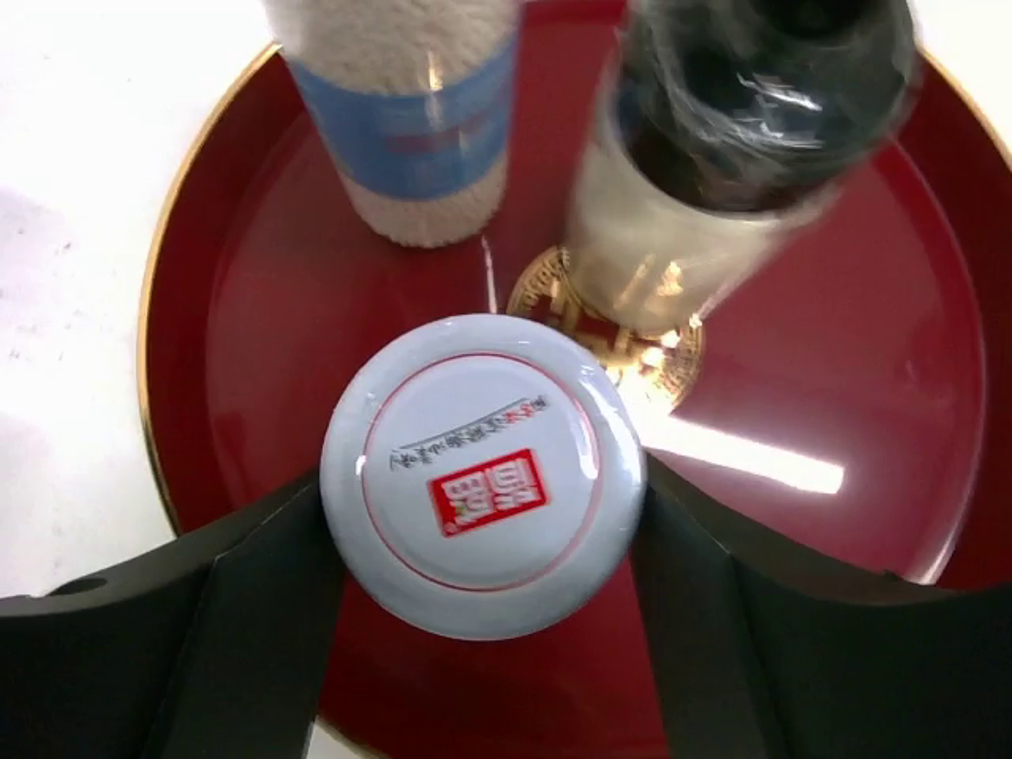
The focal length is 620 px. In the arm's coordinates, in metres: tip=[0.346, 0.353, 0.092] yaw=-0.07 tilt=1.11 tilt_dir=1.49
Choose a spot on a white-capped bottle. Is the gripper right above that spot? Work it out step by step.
White-capped bottle: at (475, 459)
Spot straight below the gripper: (487, 465)
Gap right in the image ≈ -0.002 m
Gap up in the image ≈ -0.003 m
Image right, in the arm's axes = (cos(yaw), sin(yaw)) = (cos(-0.07), sin(-0.07)) = (0.998, -0.070)
Image up, in the arm's axes = (-sin(yaw), cos(yaw)) = (0.070, 0.998)
Move = gap right × image right + gap up × image up = -0.002 × (0.998, -0.070) + (-0.003) × (0.070, 0.998) = (-0.002, -0.003) m
Goal = tip + move = (0.346, 0.353) + (-0.002, -0.003) = (0.344, 0.350) m
Length of the move = √((-0.002)² + (-0.003)²) = 0.004 m
Lined up (within 0.02 m)? 0.004 < 0.02, so yes
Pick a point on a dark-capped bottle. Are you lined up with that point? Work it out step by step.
Dark-capped bottle: at (743, 111)
Spot straight below the gripper: (487, 465)
Gap right in the image ≈ 0.049 m
Gap up in the image ≈ 0.060 m
Image right, in the arm's axes = (cos(yaw), sin(yaw)) = (cos(-0.07), sin(-0.07)) = (0.998, -0.070)
Image up, in the arm's axes = (-sin(yaw), cos(yaw)) = (0.070, 0.998)
Move = gap right × image right + gap up × image up = 0.049 × (0.998, -0.070) + 0.060 × (0.070, 0.998) = (0.053, 0.056) m
Goal = tip + move = (0.346, 0.353) + (0.053, 0.056) = (0.399, 0.409) m
Length of the move = √(0.053² + 0.056²) = 0.077 m
Lined up (within 0.02 m)? 0.077 ≥ 0.02, so no
